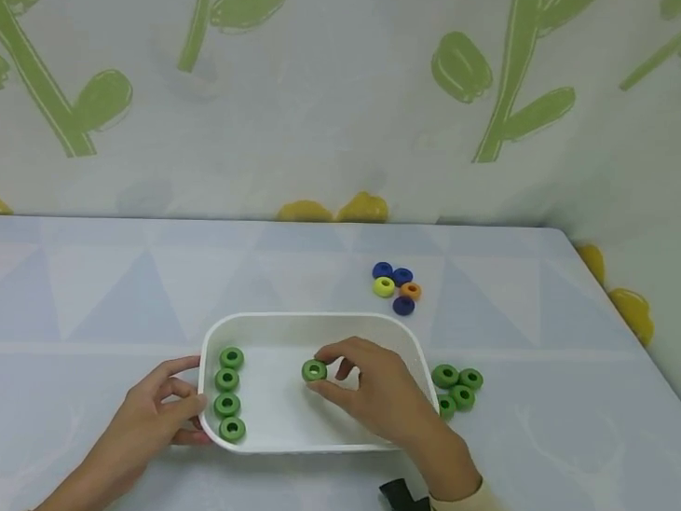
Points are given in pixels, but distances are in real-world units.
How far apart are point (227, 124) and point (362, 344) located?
35.9cm

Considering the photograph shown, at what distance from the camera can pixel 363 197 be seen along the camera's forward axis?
0.721 meters

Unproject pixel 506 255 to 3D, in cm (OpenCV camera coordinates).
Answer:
(25.7, -0.1, 74.1)

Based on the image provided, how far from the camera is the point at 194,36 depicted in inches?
18.57

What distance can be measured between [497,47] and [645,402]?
1.662 feet

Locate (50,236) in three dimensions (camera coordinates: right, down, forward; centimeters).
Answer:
(-42.5, -3.1, 58.4)

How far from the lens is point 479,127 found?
64.9cm

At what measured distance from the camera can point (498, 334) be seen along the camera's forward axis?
24.40 inches

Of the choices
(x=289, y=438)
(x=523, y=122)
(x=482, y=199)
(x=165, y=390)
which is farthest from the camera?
(x=482, y=199)

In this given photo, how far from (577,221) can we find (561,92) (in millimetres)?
239

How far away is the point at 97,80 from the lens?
1.594 ft

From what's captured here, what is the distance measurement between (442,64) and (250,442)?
53.3 cm

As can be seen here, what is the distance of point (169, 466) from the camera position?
427 mm

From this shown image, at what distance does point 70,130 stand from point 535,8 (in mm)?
588

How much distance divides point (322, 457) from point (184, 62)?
0.514m

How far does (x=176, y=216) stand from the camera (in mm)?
664

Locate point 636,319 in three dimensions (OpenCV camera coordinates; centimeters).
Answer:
(40.4, 9.8, 68.3)

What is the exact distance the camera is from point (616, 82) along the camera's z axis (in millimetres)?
641

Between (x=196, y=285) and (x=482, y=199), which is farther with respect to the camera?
(x=482, y=199)

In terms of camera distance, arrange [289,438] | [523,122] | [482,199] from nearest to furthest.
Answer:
1. [289,438]
2. [523,122]
3. [482,199]

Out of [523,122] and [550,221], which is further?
[550,221]

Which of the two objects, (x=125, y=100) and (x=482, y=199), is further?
(x=482, y=199)

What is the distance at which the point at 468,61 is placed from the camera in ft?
1.850
